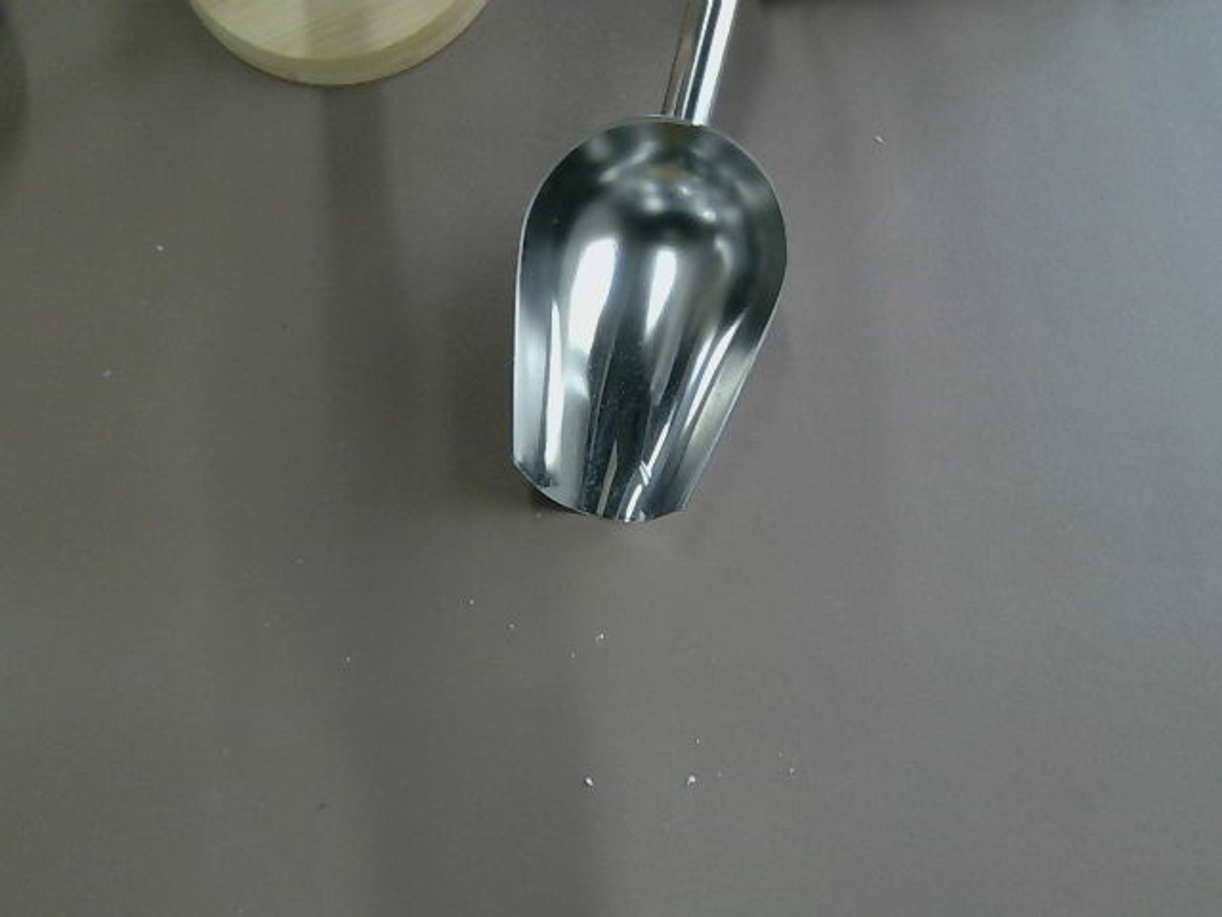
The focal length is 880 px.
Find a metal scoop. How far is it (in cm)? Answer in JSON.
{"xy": [646, 337], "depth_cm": 33.1}
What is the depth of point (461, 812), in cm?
34.5
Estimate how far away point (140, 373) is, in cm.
37.0
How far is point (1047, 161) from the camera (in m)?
0.350
